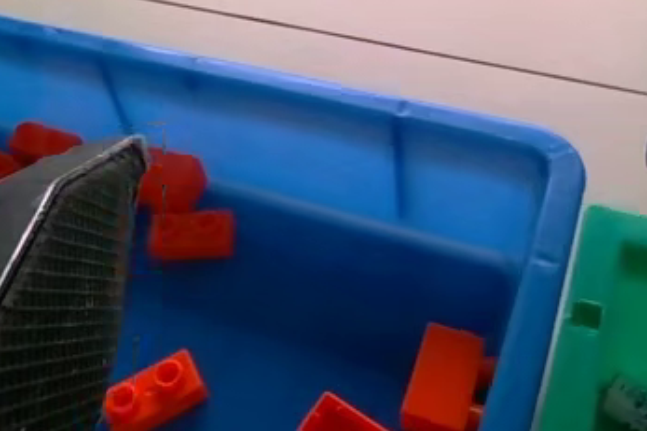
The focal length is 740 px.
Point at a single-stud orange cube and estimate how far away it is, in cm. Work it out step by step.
Pixel: (140, 403)
Endpoints: (106, 422), (197, 373)
Size in the image = √((197 − 106)² + (422 − 373)²) = 103 px
True size ≈ 3.0 cm
Depth = focal length × true size ÷ size in the image = 740 × 3.0 ÷ 103 = 21.6 cm
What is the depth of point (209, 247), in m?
0.268
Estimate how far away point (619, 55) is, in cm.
32.6
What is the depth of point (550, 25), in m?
0.344
